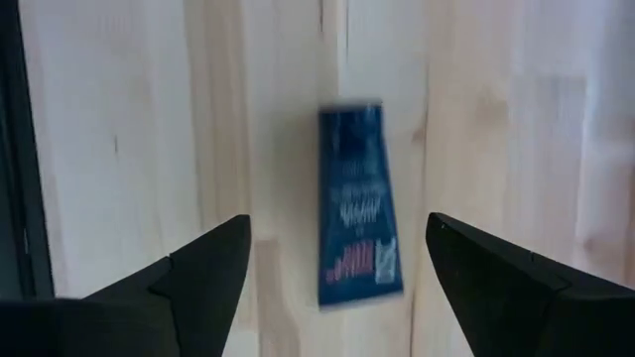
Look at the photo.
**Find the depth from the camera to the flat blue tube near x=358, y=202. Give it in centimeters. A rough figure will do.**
That's 14 centimeters.

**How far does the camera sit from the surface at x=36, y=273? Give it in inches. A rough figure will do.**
The surface at x=36, y=273 sits about 6 inches away.

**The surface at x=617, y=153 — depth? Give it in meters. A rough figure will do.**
Approximately 0.17 meters.

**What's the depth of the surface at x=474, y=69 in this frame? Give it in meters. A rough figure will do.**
0.16 meters, roughly.

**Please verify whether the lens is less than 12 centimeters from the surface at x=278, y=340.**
No

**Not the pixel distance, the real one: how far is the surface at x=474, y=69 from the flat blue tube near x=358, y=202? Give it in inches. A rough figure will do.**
Close to 4 inches.

